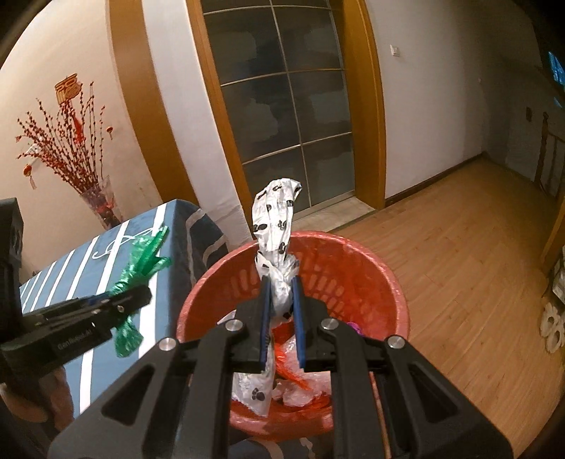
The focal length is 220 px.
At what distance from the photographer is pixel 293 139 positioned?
135.6 centimetres

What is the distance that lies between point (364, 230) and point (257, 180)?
0.814 metres

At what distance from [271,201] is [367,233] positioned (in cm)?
140.2

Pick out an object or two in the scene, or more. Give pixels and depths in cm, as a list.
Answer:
- red basket (371,261): 26.5 cm
- paw-print bag (277,247): 13.2 cm

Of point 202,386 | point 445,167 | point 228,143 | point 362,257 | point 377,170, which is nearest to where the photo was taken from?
point 202,386

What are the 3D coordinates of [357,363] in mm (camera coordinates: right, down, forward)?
(23, 39, 53)

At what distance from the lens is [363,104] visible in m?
1.216

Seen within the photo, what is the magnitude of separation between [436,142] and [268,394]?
226.0 centimetres

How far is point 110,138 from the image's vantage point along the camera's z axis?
2.198 feet

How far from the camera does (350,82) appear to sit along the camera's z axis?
1209 mm

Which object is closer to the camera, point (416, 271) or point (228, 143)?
point (228, 143)

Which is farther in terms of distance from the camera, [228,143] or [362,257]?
[228,143]

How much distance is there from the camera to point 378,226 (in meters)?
1.451

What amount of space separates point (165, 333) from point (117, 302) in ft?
0.413

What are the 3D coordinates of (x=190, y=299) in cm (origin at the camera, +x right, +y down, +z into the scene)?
(-12.4, 9.5, 27.1)

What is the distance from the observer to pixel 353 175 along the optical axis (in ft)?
5.580

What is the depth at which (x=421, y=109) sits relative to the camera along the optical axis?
1.283 metres

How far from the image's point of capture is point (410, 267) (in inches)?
43.31
